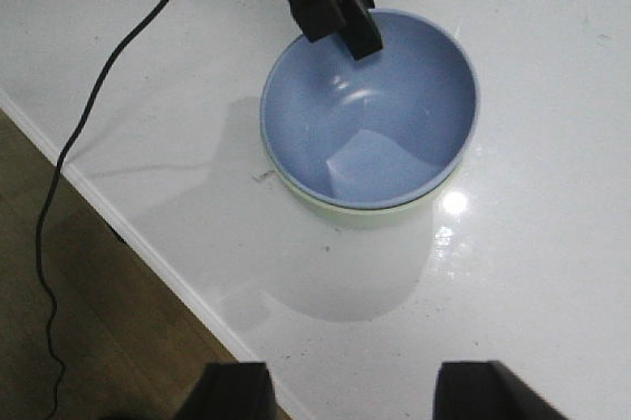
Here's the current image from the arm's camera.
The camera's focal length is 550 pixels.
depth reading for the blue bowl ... 40 cm
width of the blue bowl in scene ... 13 cm
